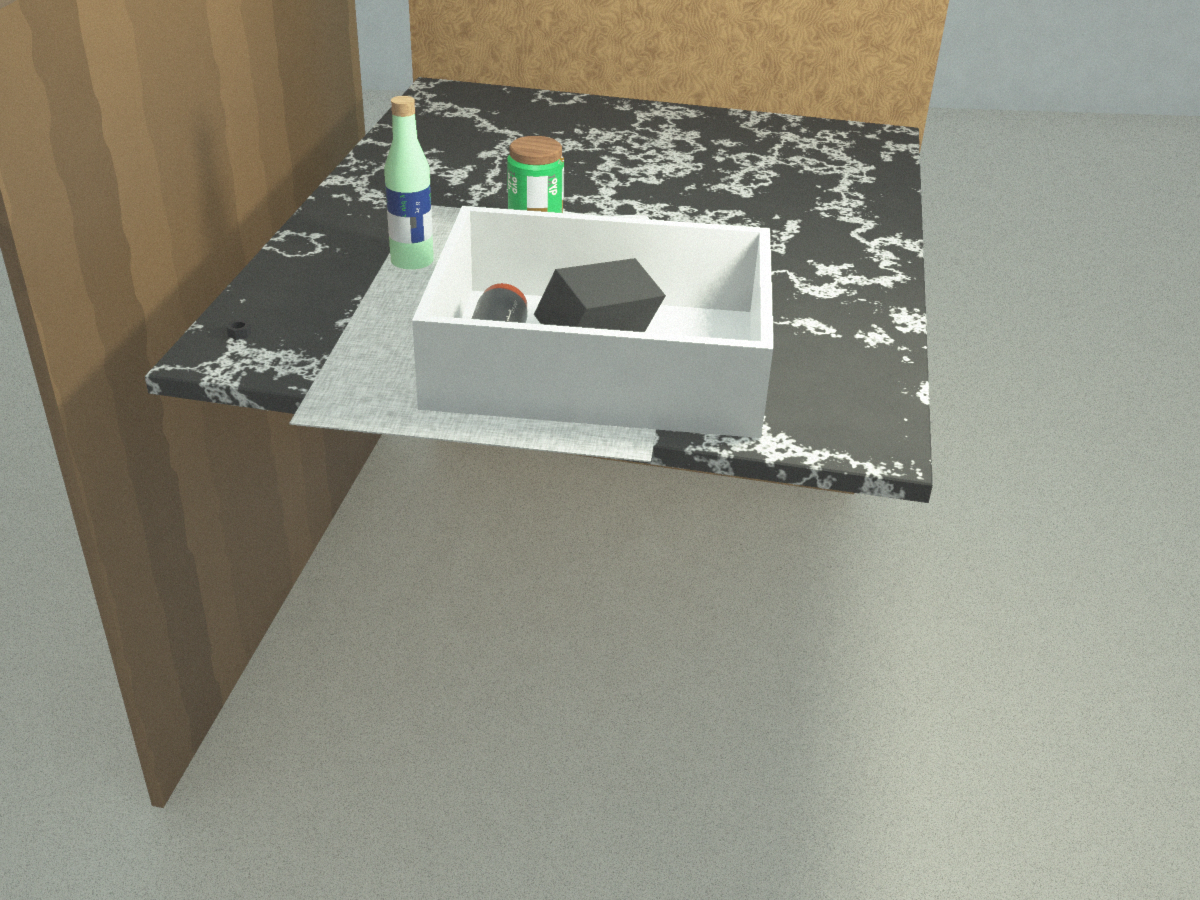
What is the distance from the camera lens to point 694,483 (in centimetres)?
274.6

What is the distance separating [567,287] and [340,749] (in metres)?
1.013

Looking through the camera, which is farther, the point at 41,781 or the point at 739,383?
the point at 41,781

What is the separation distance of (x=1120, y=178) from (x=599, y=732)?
300.8 cm

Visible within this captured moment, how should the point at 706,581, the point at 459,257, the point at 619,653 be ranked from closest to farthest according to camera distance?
the point at 459,257, the point at 619,653, the point at 706,581

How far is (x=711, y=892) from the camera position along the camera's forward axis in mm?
1913

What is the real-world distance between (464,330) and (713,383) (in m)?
0.284

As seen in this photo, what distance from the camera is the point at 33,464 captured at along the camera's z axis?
2721 mm

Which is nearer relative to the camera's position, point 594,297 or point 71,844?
point 594,297

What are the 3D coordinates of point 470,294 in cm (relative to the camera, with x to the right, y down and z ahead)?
(-17.4, -20.9, 168.6)

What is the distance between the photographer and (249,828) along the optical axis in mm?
1978

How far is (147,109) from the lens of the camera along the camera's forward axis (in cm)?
166.4

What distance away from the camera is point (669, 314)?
65.45 inches

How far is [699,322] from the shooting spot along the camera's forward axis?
164.8 cm

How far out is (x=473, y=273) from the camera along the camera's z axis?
5.516 feet

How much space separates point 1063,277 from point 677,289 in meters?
2.301

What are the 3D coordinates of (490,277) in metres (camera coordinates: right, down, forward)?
(-0.147, -0.231, 1.682)
